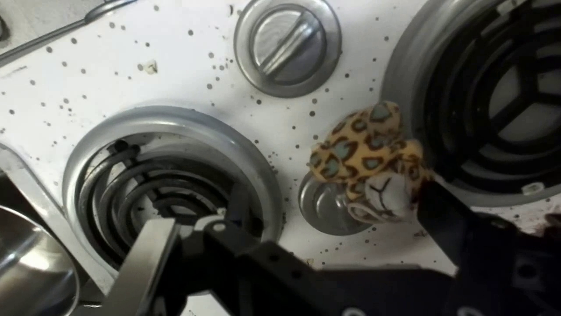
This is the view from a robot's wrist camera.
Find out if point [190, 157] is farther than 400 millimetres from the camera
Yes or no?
no
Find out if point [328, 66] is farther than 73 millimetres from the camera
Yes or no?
yes
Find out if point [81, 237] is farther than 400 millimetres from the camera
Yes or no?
no
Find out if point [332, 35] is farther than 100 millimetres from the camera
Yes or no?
yes
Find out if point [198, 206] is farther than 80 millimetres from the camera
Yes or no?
yes
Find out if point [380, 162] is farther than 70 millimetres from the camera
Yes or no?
yes
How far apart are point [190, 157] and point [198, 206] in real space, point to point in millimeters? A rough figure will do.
30 millimetres
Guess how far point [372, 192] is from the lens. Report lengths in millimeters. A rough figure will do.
156 millimetres
